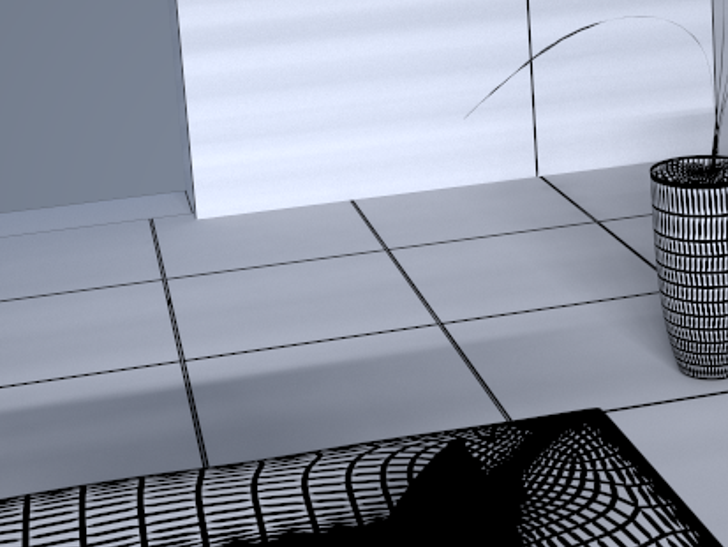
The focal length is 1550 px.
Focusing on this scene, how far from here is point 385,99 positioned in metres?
4.69

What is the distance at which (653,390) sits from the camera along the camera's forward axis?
3.26 meters

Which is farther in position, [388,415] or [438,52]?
[438,52]

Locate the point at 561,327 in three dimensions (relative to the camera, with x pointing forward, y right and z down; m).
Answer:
(3.63, 0.45, 0.12)

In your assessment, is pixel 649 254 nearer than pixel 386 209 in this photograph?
Yes

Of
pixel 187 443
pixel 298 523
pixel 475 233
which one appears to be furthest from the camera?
pixel 475 233

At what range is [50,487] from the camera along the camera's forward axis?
3.06 m

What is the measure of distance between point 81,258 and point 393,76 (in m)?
1.07

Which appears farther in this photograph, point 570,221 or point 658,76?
point 658,76

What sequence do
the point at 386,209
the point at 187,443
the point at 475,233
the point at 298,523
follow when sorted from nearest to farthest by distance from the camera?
the point at 298,523 → the point at 187,443 → the point at 475,233 → the point at 386,209

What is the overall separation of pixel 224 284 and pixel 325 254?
32 cm

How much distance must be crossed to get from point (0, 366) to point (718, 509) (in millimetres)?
1716

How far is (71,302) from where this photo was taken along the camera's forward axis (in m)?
4.06

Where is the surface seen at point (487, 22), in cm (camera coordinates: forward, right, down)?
(468, 38, -76)

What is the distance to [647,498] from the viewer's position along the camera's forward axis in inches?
64.4

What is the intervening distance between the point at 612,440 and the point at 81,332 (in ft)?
7.49

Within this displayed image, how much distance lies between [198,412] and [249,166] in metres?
1.47

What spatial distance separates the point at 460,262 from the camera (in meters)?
4.13

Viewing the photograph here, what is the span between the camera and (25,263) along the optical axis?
4.40m

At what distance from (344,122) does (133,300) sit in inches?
38.8

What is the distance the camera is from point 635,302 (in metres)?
3.75

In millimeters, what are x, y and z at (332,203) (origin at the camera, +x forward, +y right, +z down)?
(4748, -96, -212)

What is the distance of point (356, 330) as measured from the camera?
371 cm
